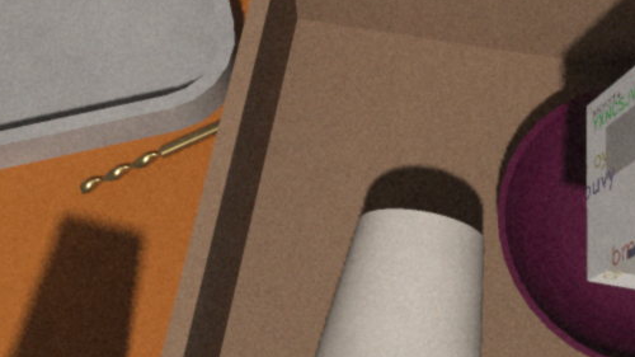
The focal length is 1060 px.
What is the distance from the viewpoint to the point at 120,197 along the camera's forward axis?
0.471m

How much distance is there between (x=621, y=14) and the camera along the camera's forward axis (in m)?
0.440

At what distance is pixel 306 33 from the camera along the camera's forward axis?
49.4 centimetres

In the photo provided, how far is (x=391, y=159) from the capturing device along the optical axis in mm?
469

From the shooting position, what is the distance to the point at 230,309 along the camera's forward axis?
0.447 metres

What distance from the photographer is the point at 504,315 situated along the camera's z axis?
442mm

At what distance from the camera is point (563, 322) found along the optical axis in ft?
1.385

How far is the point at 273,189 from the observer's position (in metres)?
0.466

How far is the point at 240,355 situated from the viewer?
1.445 ft
